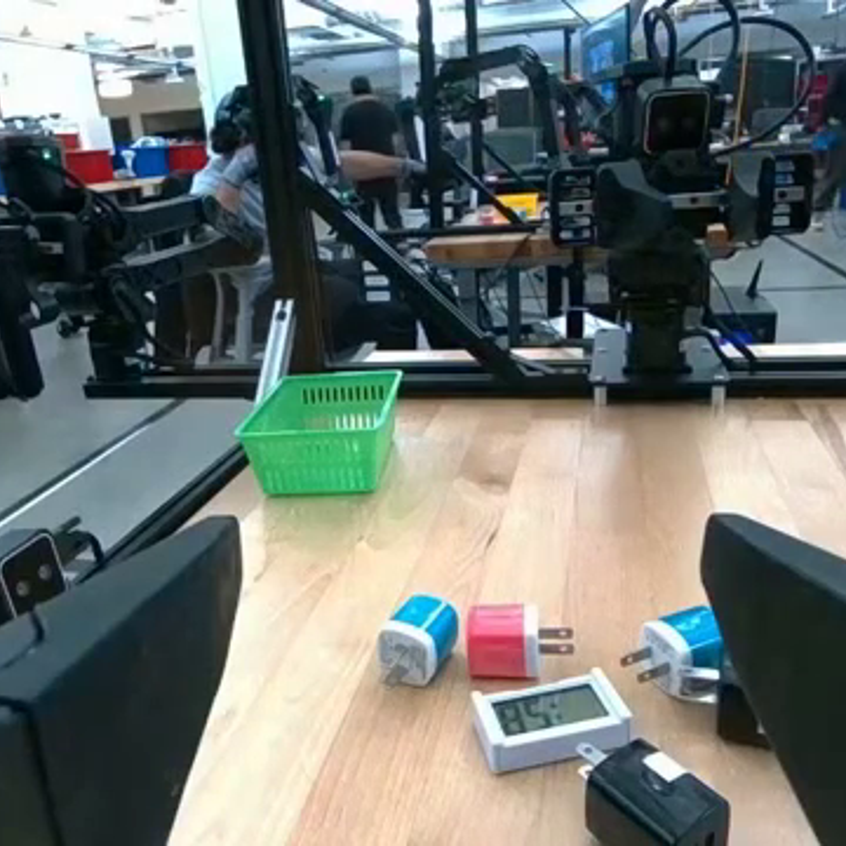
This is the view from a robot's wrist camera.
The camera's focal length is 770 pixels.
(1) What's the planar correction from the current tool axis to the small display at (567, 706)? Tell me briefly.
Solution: Jog 5.8 centimetres to the right and 18.0 centimetres down.
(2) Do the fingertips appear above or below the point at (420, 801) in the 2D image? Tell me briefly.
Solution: The fingertips appear above the point at (420, 801) in the 2D image.
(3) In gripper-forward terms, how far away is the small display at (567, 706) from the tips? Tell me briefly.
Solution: 17.2 centimetres from the fingertips.
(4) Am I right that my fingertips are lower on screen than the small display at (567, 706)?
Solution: No.
